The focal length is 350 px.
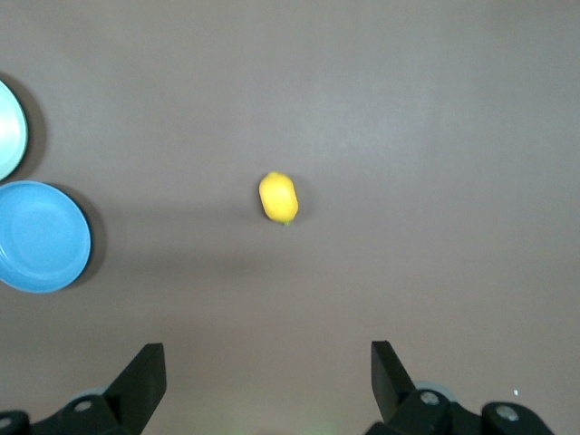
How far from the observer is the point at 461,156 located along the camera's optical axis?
0.601 m

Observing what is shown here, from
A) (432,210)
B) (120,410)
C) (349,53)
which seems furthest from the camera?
(432,210)

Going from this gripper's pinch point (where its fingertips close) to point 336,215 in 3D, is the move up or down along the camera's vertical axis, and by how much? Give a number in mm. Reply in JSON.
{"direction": "up", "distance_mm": 66}

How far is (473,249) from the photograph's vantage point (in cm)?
62.7

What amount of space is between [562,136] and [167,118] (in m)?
0.675

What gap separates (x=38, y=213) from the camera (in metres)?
0.614

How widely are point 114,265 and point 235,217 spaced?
240 millimetres

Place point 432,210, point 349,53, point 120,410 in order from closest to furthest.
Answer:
1. point 120,410
2. point 349,53
3. point 432,210

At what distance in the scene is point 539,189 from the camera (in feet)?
1.998

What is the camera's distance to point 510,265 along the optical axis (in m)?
0.631

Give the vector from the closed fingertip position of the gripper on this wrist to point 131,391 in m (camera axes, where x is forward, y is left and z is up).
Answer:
(-0.046, 0.044, 0.001)

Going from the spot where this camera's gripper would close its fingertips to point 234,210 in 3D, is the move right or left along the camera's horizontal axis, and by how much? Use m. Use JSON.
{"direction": "left", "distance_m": 0.091}

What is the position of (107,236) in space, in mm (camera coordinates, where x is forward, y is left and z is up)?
(627, 332, -31)

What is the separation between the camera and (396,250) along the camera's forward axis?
0.628 m

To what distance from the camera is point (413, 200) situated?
613mm

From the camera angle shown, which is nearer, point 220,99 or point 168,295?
point 220,99

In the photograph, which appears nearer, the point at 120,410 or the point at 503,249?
the point at 120,410

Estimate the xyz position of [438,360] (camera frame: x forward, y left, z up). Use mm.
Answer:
(660, -277, -268)

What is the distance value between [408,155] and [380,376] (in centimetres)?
52.3

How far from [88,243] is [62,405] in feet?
1.127

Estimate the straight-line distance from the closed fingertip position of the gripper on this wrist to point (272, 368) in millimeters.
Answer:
550

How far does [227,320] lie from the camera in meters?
0.651

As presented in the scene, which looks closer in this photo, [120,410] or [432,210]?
[120,410]

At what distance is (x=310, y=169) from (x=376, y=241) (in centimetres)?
17.5

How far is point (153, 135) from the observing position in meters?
0.599

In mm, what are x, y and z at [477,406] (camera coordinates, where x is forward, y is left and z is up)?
(675, -359, -365)

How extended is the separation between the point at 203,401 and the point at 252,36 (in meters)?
0.671
